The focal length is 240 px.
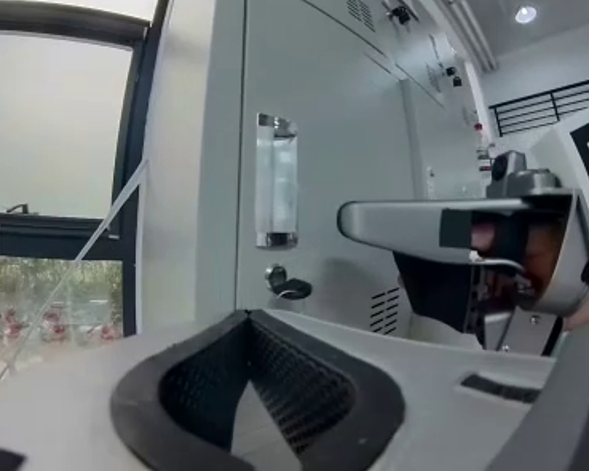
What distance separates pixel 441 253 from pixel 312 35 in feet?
0.824

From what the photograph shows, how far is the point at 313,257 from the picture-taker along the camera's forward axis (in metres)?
0.217

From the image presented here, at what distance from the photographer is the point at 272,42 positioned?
181 millimetres

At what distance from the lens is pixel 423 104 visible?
405mm

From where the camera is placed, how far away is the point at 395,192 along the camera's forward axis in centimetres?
31.0

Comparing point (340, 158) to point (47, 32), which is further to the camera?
point (47, 32)

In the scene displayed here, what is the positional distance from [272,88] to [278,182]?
0.084m

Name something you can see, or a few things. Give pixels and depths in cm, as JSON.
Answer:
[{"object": "handle", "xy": [276, 179], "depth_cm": 18.8}]

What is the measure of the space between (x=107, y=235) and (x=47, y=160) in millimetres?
385

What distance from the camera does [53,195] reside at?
1.880 ft

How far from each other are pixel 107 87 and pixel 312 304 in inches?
40.43

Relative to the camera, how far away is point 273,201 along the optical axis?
18.7cm

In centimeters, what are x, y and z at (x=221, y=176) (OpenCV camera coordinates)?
(-5.0, -4.1, 15.7)

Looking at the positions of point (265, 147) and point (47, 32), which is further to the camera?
point (47, 32)

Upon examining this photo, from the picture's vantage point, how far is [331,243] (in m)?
0.231

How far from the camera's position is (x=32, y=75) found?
43.1cm

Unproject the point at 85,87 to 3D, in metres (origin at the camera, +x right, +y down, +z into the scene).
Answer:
(-0.768, -0.542, 0.574)

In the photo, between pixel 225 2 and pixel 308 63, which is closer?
pixel 225 2
